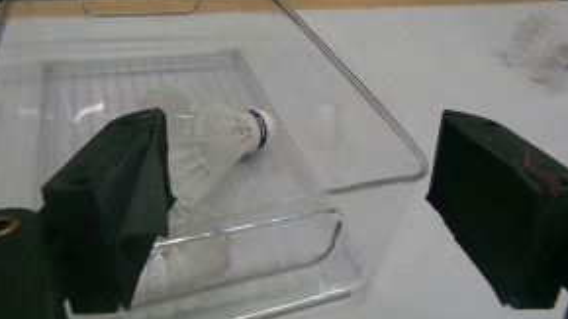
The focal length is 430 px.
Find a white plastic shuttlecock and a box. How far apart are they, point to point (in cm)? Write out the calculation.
White plastic shuttlecock: pixel (543, 47), depth ≈ 41.7 cm
Box: pixel (116, 24), depth ≈ 39.6 cm
Offset in the image plane ≈ 41.3 cm
Depth offset = 41.7 - 39.6 = 2.1 cm
Straight-line distance = √(offset in the image plane² + depth offset²) = √(41.3² + 2.1²) = 41.4 cm
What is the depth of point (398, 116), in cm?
33.1
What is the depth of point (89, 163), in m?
0.080
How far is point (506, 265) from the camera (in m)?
0.084
